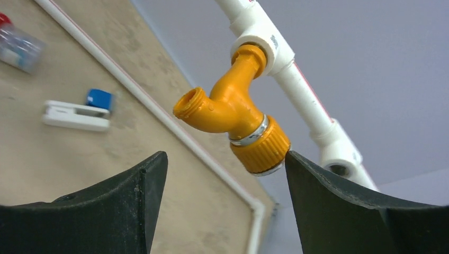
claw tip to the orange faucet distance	32 mm.
